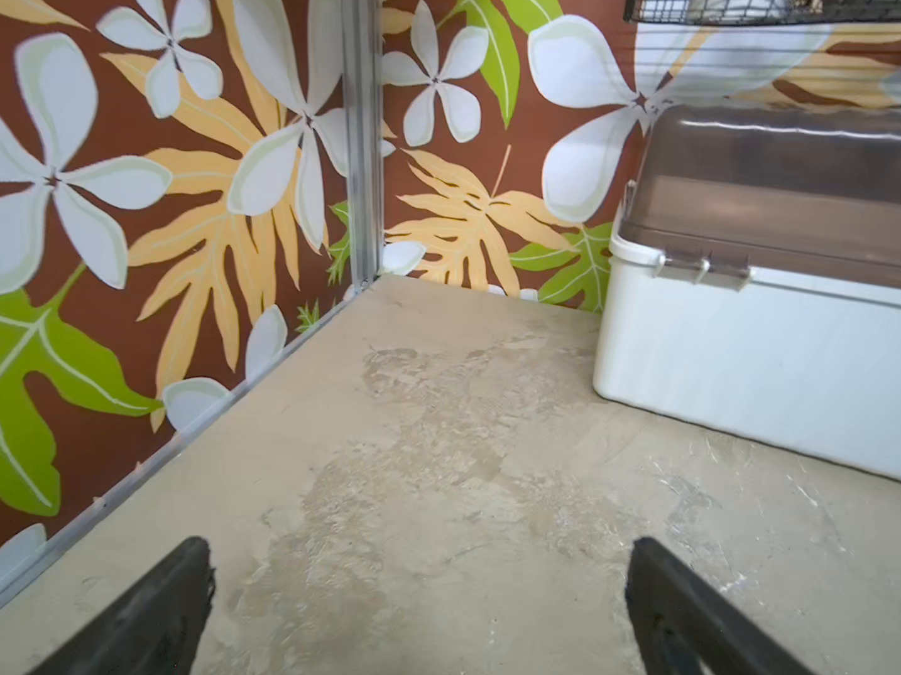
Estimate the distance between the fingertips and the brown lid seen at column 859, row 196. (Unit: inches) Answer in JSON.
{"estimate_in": 12.9}
